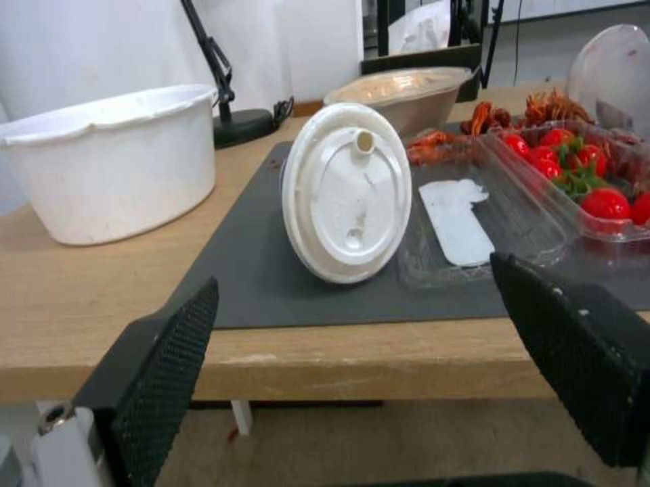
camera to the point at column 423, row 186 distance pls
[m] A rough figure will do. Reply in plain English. Around 0.34 m.
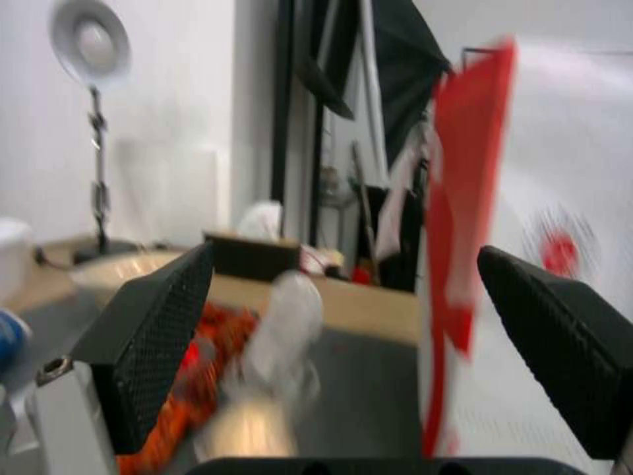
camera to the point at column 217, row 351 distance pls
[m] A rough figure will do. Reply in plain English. Around 0.45 m.
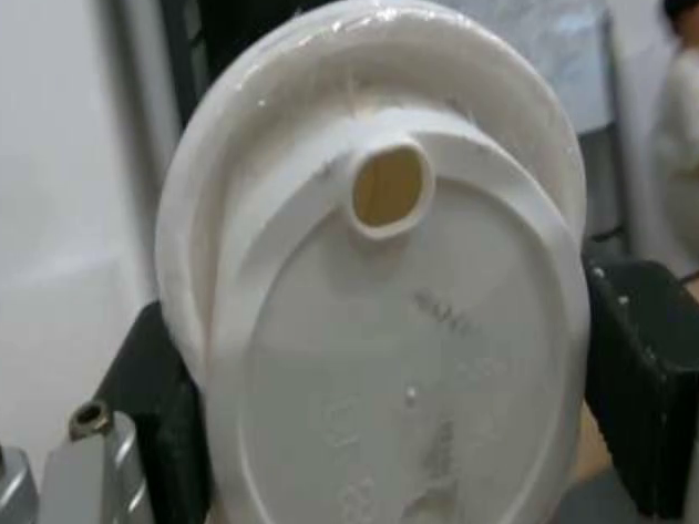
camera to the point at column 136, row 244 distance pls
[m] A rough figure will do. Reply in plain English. Around 0.59 m.
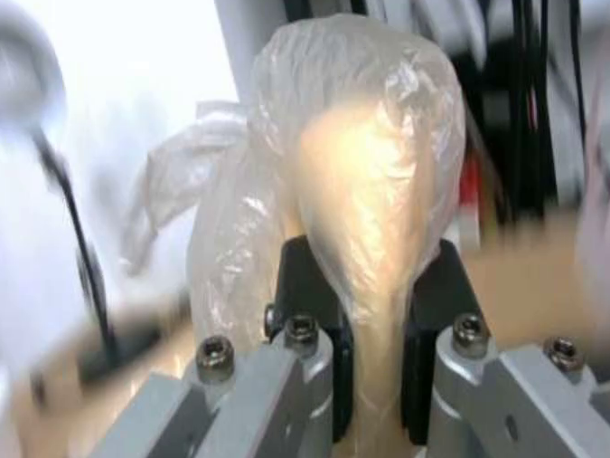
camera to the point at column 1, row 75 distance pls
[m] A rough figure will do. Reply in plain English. Around 0.55 m.
